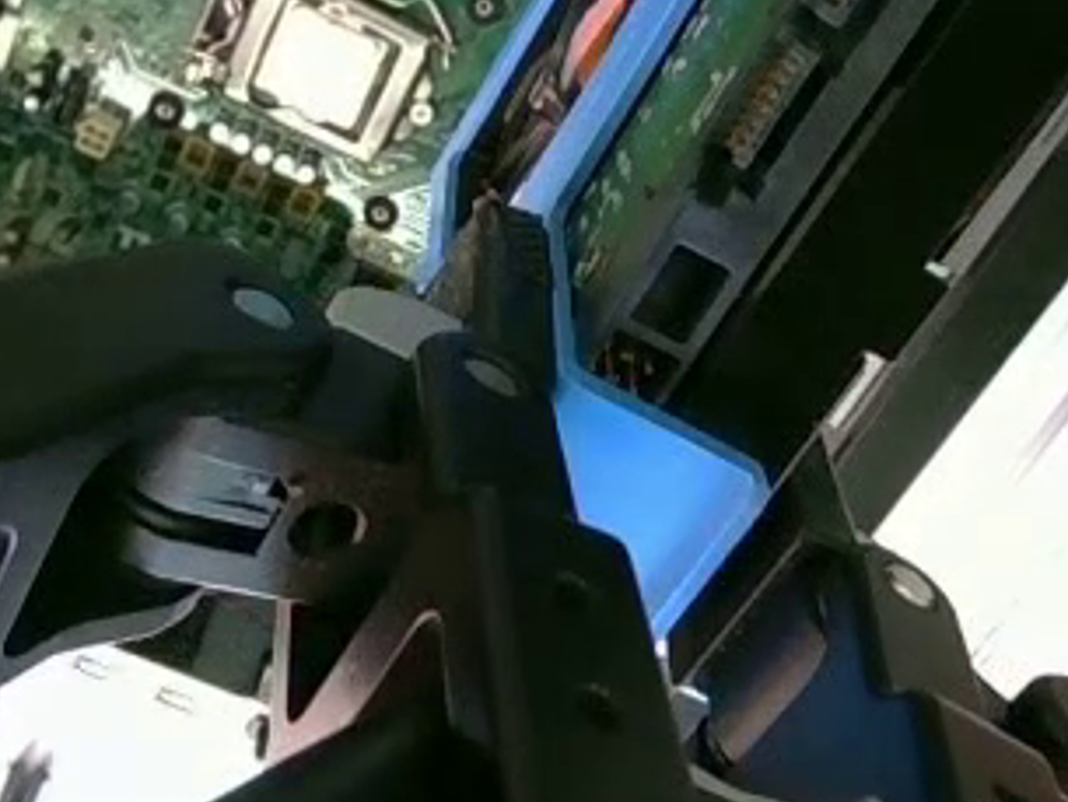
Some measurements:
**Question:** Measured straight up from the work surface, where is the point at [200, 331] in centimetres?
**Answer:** Its height is 35.0 cm.

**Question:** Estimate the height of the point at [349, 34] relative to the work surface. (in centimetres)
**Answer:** Its height is 1.8 cm.

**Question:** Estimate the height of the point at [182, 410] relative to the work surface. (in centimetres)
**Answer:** Its height is 35.6 cm.

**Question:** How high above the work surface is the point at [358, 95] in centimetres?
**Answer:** Its height is 1.8 cm.

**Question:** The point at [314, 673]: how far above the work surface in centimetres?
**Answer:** It's 35.8 cm up.

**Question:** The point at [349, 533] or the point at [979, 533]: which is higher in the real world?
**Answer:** It's the point at [349, 533].

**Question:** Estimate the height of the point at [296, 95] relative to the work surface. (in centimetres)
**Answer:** Its height is 1.9 cm.

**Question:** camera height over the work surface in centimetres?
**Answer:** It's 44.2 cm up.

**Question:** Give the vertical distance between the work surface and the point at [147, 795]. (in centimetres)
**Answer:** Its height is 0.0 cm.

